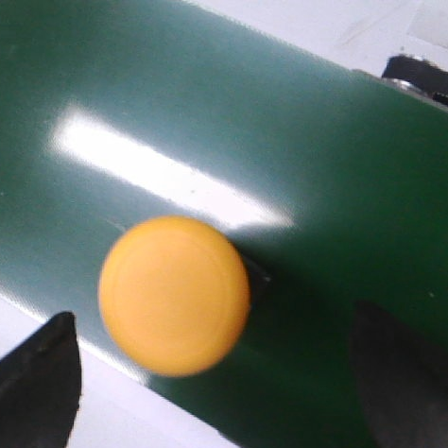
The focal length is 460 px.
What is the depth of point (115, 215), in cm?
19.5
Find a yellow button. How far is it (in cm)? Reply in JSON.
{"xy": [173, 281], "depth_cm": 12.4}
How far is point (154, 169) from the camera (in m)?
0.194
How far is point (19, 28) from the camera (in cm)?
20.7
